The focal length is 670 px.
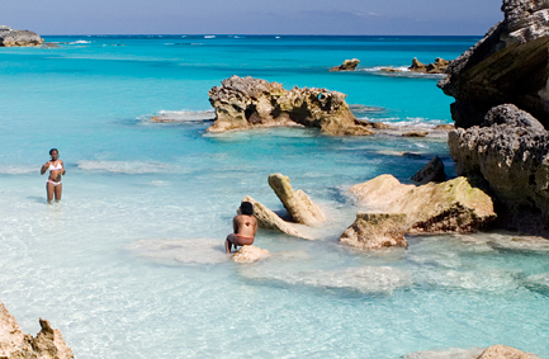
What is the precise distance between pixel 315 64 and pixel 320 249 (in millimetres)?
58891

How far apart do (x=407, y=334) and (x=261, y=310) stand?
1694mm

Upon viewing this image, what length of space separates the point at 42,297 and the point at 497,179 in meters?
7.21

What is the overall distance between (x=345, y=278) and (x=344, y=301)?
2.09 feet

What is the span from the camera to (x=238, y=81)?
2289cm

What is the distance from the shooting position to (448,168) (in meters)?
16.5

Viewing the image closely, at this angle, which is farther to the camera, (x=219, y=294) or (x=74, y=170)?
(x=74, y=170)

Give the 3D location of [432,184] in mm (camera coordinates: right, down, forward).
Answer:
(2730, 89, 11735)

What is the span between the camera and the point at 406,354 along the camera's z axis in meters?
6.84

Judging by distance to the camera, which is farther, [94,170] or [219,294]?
[94,170]

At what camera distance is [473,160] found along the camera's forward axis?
37.9ft

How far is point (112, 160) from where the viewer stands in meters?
16.9

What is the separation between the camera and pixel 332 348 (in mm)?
7040

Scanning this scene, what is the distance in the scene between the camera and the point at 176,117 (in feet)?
84.2

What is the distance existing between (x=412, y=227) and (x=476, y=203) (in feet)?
3.47

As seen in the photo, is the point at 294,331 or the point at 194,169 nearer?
the point at 294,331

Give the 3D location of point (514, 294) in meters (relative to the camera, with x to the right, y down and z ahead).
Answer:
(2.96, 1.43, 8.44)

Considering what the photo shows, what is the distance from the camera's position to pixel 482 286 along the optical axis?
343 inches

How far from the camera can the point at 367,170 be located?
16023mm

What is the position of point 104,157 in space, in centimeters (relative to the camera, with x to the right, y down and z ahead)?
(-440, -56, 1716)

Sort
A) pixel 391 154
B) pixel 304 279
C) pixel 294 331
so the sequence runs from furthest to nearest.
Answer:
1. pixel 391 154
2. pixel 304 279
3. pixel 294 331

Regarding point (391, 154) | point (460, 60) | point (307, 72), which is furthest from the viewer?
point (307, 72)

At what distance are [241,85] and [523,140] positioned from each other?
1336 centimetres
